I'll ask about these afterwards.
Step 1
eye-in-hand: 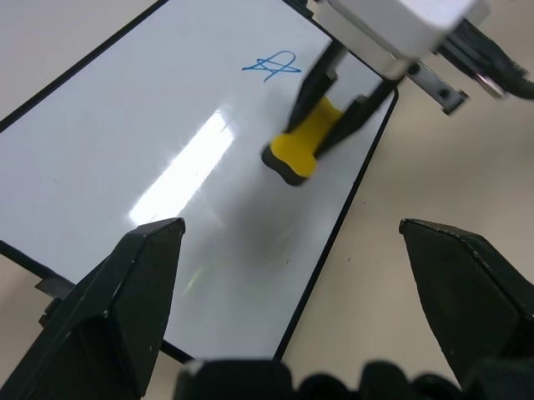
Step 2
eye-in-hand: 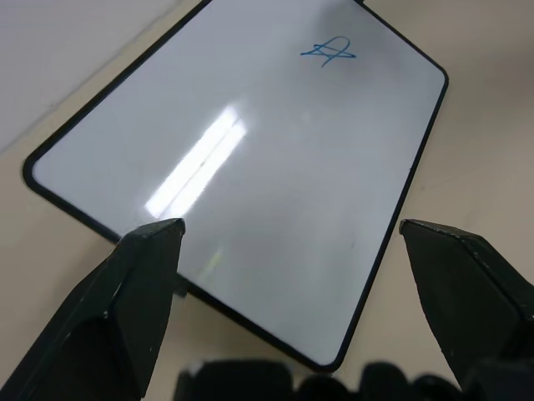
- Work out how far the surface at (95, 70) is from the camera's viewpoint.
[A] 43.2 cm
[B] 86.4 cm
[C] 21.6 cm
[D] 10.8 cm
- C
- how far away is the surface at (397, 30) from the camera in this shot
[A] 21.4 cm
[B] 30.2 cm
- B
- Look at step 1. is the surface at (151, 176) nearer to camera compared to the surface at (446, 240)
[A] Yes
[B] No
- B
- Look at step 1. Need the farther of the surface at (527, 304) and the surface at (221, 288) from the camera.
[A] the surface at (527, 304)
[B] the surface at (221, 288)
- B
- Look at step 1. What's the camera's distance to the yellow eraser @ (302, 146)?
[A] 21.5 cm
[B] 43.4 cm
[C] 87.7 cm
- A
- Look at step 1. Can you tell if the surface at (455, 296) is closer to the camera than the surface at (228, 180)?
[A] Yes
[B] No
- A
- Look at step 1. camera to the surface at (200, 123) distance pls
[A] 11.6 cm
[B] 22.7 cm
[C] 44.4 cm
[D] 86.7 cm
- B
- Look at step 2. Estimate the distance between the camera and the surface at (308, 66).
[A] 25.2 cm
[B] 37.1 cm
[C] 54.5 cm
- A
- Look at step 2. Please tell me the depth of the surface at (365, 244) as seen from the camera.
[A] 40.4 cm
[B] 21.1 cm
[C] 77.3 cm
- B
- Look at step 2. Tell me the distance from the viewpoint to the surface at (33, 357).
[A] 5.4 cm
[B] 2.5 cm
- A
